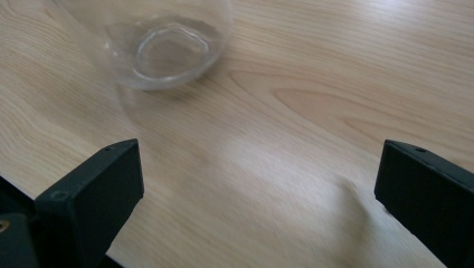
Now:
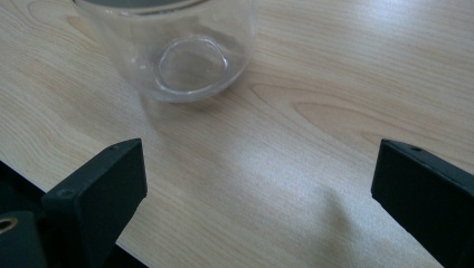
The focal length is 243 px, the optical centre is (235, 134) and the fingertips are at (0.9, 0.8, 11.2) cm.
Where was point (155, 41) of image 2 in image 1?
[133, 30]
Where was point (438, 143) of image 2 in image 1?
[425, 128]
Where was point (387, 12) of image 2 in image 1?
out of view
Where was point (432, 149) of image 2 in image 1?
[418, 134]
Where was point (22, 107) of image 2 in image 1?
out of view
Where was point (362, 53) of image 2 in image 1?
[348, 38]
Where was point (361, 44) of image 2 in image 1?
[347, 29]
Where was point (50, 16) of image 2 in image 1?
[29, 8]
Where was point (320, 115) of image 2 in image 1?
[301, 101]
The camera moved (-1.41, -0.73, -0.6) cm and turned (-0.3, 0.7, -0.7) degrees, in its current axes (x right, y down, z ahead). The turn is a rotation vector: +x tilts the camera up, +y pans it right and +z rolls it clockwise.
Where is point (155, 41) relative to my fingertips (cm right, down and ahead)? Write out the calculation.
Same point in image 1: (133, 30)
Lens distortion: small
Corrected for the turn = (133, 30) rotated by (0.3, -0.7, 0.7) degrees = (131, 27)
Disparity in x = 131 - 155 = -24 px
Pixels from centre = 131 - 235 = -104 px
Depth = (focal length × move right - pixels from centre × move ahead) / disparity = (243 × (-1.41) - (-104) × (-0.6)) / (-24) = (-342.63 - 62.4) / (-24) = -405.03 / (-24) = 16.9 cm
Right of the camera = (x - centre x) × depth / focal length = (155 - 235) × 16.9 / 243 = -5.6 cm
Down from the camera = (y - centre y) × depth / focal length = (41 - 134) × 16.9 / 243 = -6.5 cm
Offset = (right, down, depth) - fingertips = (-5.6, -6.5, 16.9) - (0.9, 0.8, 11.2) = (-6.5, -7.3, 5.7) cm
Between the fingers? no
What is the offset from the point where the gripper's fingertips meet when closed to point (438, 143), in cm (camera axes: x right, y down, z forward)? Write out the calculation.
Same point in image 1: (425, 128)
Lens distortion: small
Corrected for the turn = (425, 128) rotated by (0.3, -0.7, 0.7) degrees = (420, 129)
Disparity in x = 420 - 438 = -18 px
Pixels from centre = 420 - 235 = 185 px
Depth = (focal length × move right - pixels from centre × move ahead) / disparity = (243 × (-1.41) - 185 × (-0.6)) / (-18) = (-342.63 - (-111)) / (-18) = -231.63 / (-18) = 12.9 cm
Right of the camera = (x - centre x) × depth / focal length = (438 - 235) × 12.9 / 243 = 10.8 cm
Down from the camera = (y - centre y) × depth / focal length = (143 - 134) × 12.9 / 243 = 0.5 cm
Offset = (right, down, depth) - fingertips = (10.8, 0.5, 12.9) - (0.9, 0.8, 11.2) = (9.9, -0.3, 1.7) cm
Between the fingers? no
